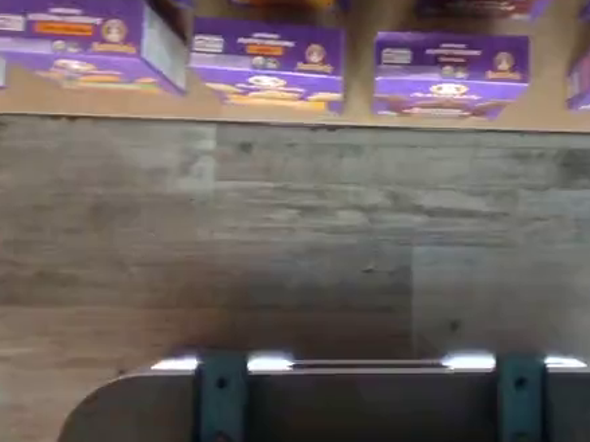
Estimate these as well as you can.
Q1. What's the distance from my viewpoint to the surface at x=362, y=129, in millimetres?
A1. 997 mm

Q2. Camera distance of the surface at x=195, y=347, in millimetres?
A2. 1007 mm

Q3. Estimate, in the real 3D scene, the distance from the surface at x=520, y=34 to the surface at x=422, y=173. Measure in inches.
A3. 8.0 in

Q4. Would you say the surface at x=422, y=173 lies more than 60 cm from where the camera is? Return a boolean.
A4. True

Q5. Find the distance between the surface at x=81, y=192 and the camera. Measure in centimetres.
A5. 102.1 cm

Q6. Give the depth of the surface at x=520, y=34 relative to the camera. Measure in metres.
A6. 0.918 m

